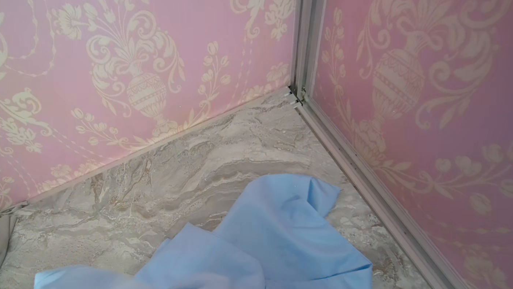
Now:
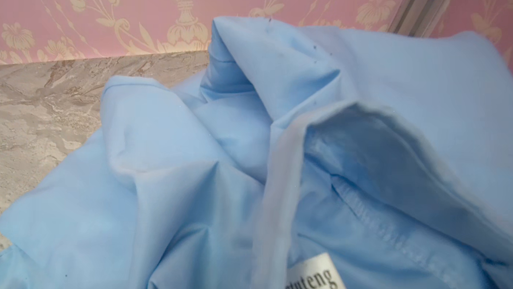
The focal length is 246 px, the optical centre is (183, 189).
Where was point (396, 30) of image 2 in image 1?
[295, 78]
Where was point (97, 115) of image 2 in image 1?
[137, 216]
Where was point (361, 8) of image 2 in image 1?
[268, 74]
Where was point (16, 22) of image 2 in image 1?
[58, 164]
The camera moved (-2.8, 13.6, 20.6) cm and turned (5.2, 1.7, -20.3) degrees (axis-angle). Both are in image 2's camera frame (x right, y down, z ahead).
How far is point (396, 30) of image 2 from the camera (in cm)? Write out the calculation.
Match in image 1: (295, 78)
Lens distortion: small, but non-square pixels can throw off triangulation
Depth by eye: about 36.4 cm
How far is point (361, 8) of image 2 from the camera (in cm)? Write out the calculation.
Match in image 1: (268, 74)
Lens distortion: small, but non-square pixels can throw off triangulation
Depth by eye: about 35.8 cm
